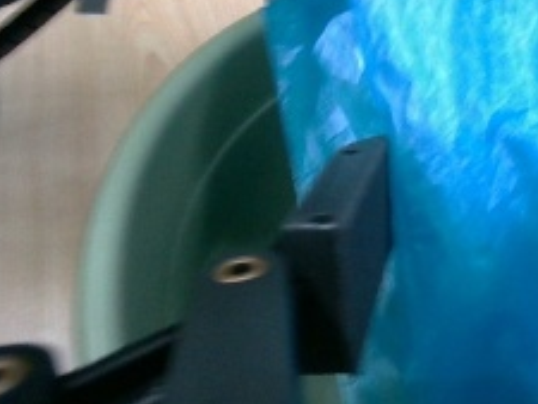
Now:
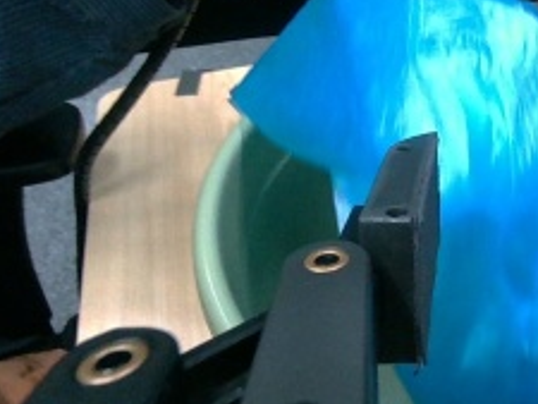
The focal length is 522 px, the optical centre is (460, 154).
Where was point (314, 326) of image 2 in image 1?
on the gripper
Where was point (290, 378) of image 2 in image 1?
on the gripper
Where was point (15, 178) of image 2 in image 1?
out of view
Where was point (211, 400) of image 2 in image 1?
on the gripper
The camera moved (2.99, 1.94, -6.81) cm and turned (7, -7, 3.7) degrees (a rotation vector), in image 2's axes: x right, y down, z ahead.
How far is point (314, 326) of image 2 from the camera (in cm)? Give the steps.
In image 1: it moves with the camera, so can't triangulate
Depth ≈ 5.7 cm
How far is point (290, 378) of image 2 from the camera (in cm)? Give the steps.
In image 1: it moves with the camera, so can't triangulate
Depth ≈ 5.0 cm
